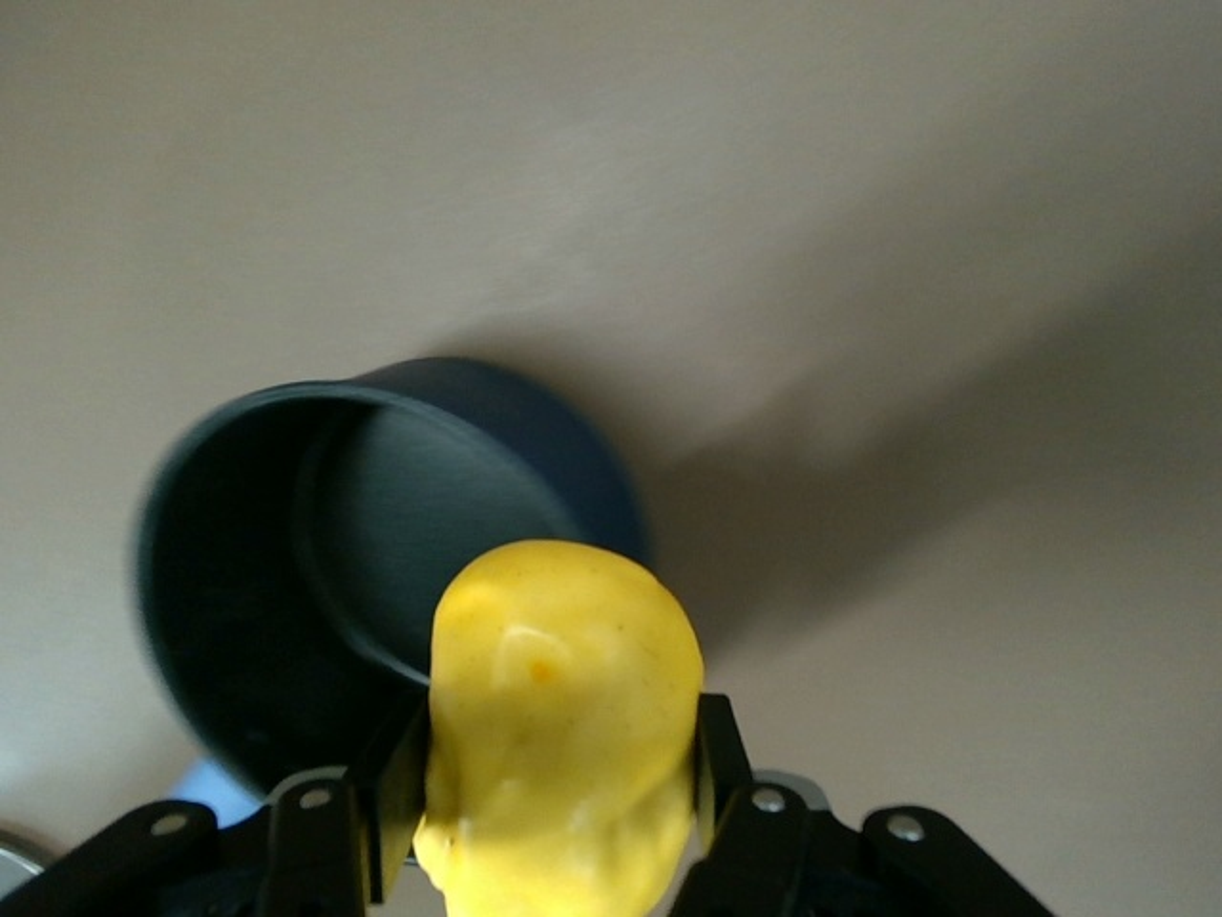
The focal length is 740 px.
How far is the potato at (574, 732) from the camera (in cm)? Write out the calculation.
Physical size ≈ 5.1 cm
Edges: (431, 724), (696, 739)
Apparent size = √((696 − 431)² + (739 − 724)²) = 265 px
Depth = focal length × physical size ÷ apparent size = 740 × 5.1 ÷ 265 = 14.2 cm
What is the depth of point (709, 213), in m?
0.248
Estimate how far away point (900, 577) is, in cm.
26.8
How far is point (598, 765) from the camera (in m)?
0.133
